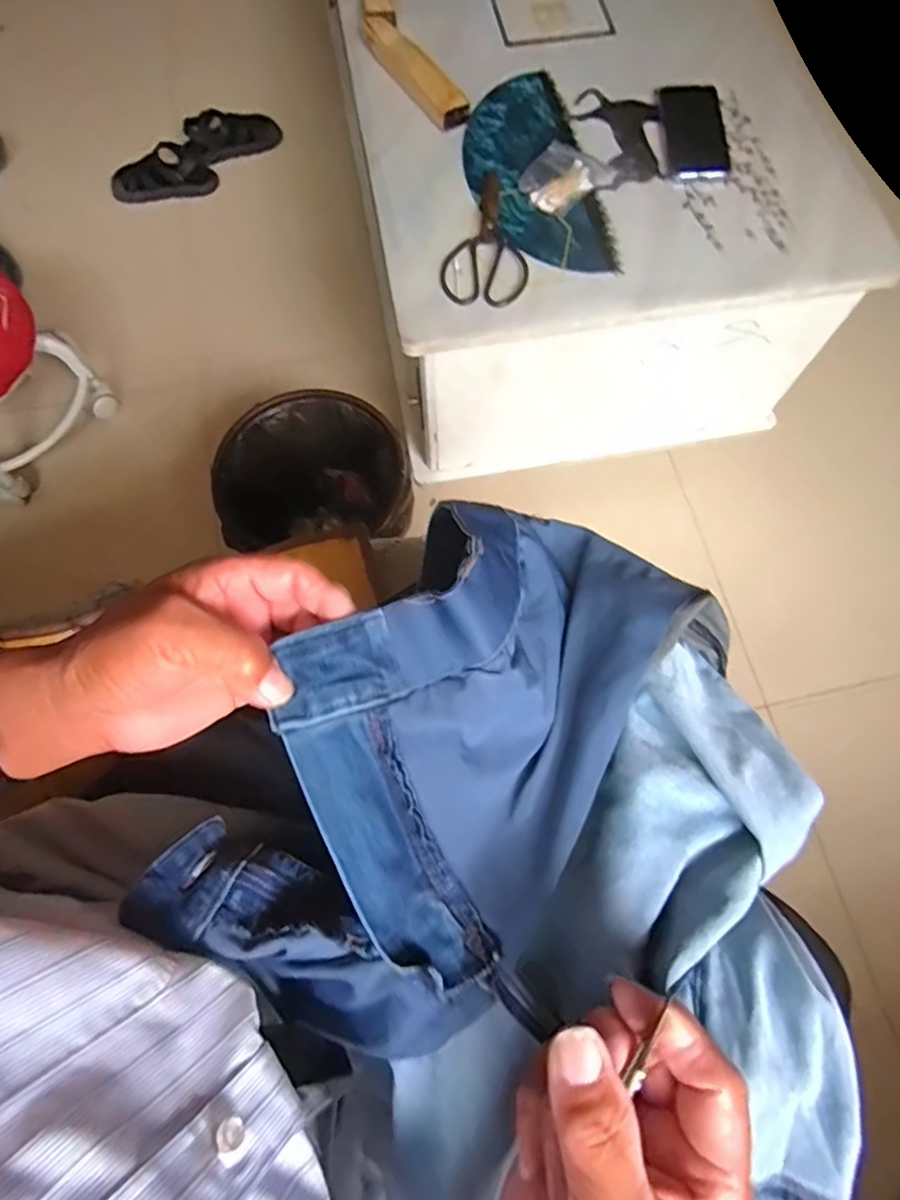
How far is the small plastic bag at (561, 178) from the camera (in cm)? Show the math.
Edge pixels: (536, 208), (591, 155)
True span parallel to the image plane ≈ 9.5 cm
Apparent span = sqrt((591 - 536)^2 + (208 - 155)^2) = 76 px
Focal length ≈ 590 px
Depth = focal length * true span / apparent span = 590 * 9.5 / 76 = 73.8 cm
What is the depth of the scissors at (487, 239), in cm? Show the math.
Edge pixels: (500, 184), (444, 295)
True span parallel to the image plane ≈ 14.8 cm
Apparent span = sqrt((500 - 444)^2 + (295 - 184)^2) = 124 px
Depth = focal length * true span / apparent span = 590 * 14.8 / 124 = 70.4 cm
